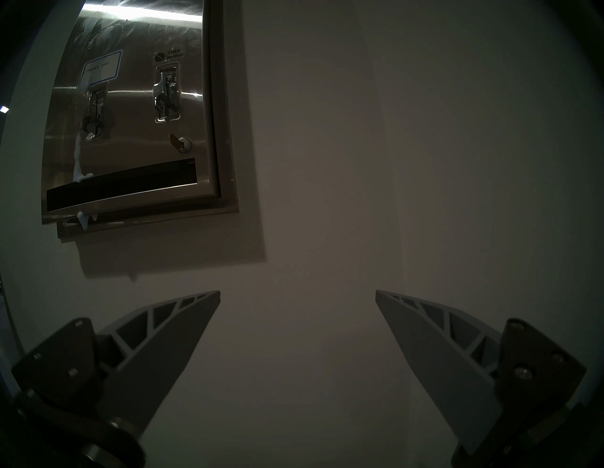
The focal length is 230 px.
Operator: Quick one: depth of point 362,400? (Unit: centimetres) Use a full sentence.
Robot: Point 362,400 appears at a camera distance of 34.9 cm.
Operator: Quick one: depth of point 173,126? (Unit: centimetres) Use a full sentence.
Robot: Point 173,126 appears at a camera distance of 29.3 cm.
Operator: Quick one: depth of point 367,440? (Unit: centimetres) Use a full sentence.
Robot: Point 367,440 appears at a camera distance of 34.6 cm.
Operator: Quick one: depth of point 105,43? (Unit: centimetres) Use a full sentence.
Robot: Point 105,43 appears at a camera distance of 28.1 cm.
Operator: Quick one: depth of point 397,254? (Unit: centimetres) Use a full sentence.
Robot: Point 397,254 appears at a camera distance of 35.4 cm.
Operator: Quick one: depth of point 245,145? (Unit: centimetres) Use a full sentence.
Robot: Point 245,145 appears at a camera distance of 35.8 cm.
Operator: Distance of point 196,437 from the lens? (Unit: centimetres) Use a full sentence.
Robot: Point 196,437 is at a depth of 34.9 cm.
